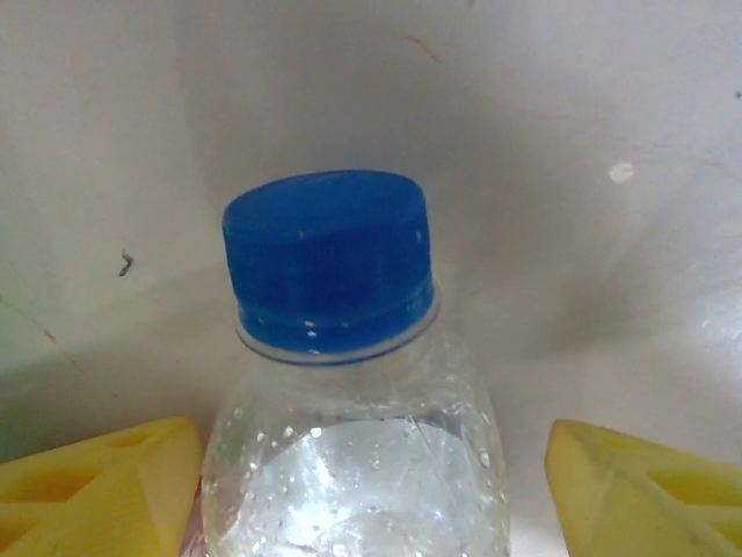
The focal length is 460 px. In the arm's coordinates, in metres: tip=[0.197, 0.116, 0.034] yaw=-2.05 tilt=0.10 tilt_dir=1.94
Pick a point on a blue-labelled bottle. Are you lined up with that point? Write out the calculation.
Blue-labelled bottle: pixel (354, 446)
Spot straight below the gripper: (375, 441)
Offset right in the picture ≈ -0.004 m
Offset up in the picture ≈ 0.003 m
Picture right, in the arm's axes = (cos(yaw), sin(yaw)) = (cos(-2.05), sin(-2.05)) = (-0.461, -0.887)
Picture up, in the arm's axes = (-sin(yaw), cos(yaw)) = (0.887, -0.461)
Move = offset right × picture right + offset up × picture up = -0.004 × (-0.461, -0.887) + 0.003 × (0.887, -0.461) = (0.005, 0.002) m
Goal = tip + move = (0.197, 0.116) + (0.005, 0.002) = (0.202, 0.118) m
Length of the move = √(0.005² + 0.002²) = 0.005 m
Lined up (within 0.02 m)? 0.005 < 0.02, so yes
